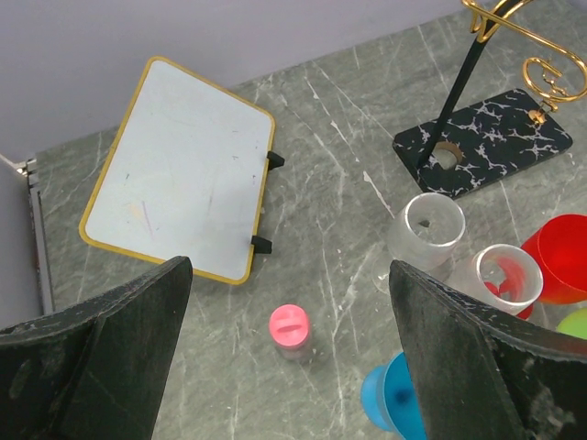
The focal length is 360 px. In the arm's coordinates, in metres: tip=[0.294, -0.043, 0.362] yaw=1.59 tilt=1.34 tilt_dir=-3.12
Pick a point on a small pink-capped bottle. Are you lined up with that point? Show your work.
Small pink-capped bottle: at (290, 325)
Where the gripper would land if it went straight down: (304, 360)
Gap right in the picture: about -0.013 m
Gap up in the picture: about 0.019 m
Picture right, in the arm's axes = (cos(yaw), sin(yaw)) = (cos(1.59), sin(1.59)) = (-0.019, 1.000)
Picture up, in the arm's axes = (-sin(yaw), cos(yaw)) = (-1.000, -0.019)
Move = gap right * picture right + gap up * picture up = -0.013 * (-0.019, 1.000) + 0.019 * (-1.000, -0.019) = (-0.019, -0.013) m
New position = tip + move = (0.294, -0.043) + (-0.019, -0.013) = (0.275, -0.056) m
Length of the move = sqrt((-0.019)^2 + (-0.013)^2) = 0.023 m
Lined up (within 0.02 m)? 0.023 >= 0.02, so no
